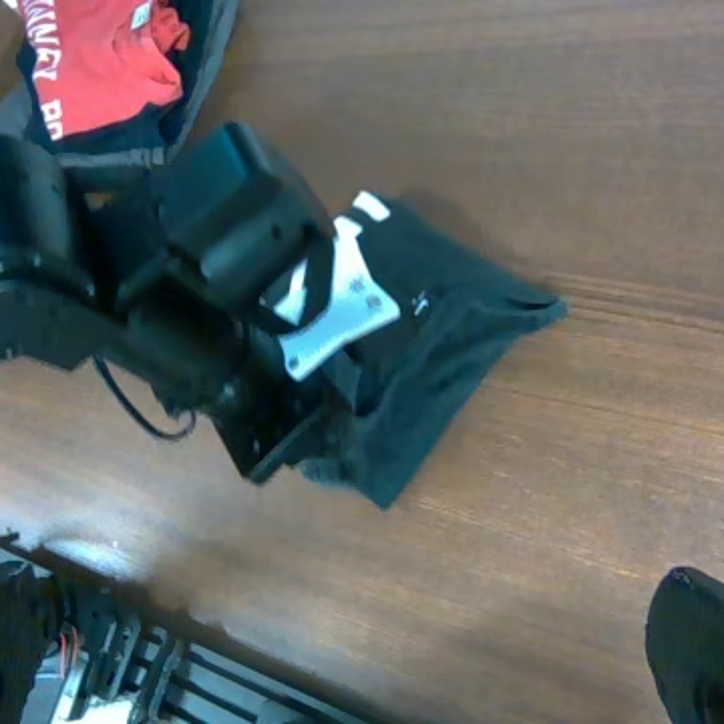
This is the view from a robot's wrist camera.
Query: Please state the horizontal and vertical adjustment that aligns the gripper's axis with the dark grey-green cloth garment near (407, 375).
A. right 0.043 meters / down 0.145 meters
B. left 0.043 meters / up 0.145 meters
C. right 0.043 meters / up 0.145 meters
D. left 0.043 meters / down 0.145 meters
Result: A.
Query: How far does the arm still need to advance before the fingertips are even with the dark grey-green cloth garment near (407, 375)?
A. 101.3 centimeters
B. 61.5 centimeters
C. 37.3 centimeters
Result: C.
